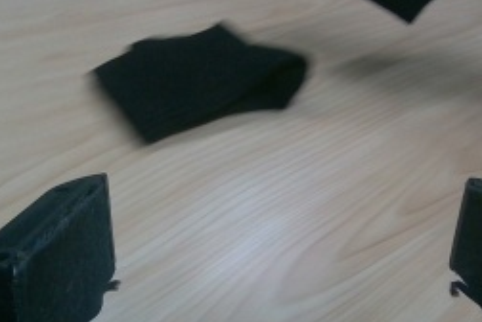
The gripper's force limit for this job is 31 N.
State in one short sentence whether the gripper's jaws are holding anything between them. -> The gripper's jaws are empty.
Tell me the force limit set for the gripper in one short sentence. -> The gripper's force limit is 31 N.
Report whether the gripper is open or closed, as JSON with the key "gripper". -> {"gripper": "open"}
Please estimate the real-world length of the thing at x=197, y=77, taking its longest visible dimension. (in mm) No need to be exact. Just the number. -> 113
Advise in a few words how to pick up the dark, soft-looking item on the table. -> Pinch a raised edge gently.
